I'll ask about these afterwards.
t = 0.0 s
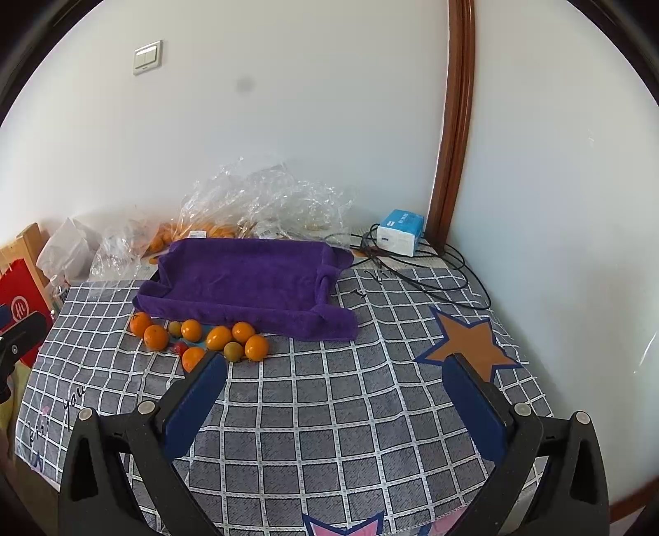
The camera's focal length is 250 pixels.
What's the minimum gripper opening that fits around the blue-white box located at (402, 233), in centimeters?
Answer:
approx. 9.8 cm
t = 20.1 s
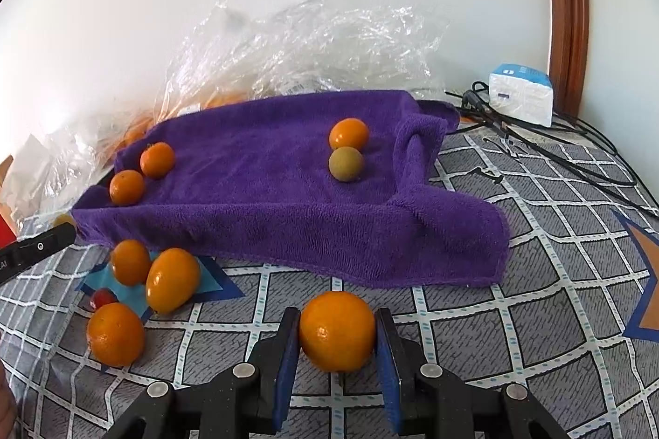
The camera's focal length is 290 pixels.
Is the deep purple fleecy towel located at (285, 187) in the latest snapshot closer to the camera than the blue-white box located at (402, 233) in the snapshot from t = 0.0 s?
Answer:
yes
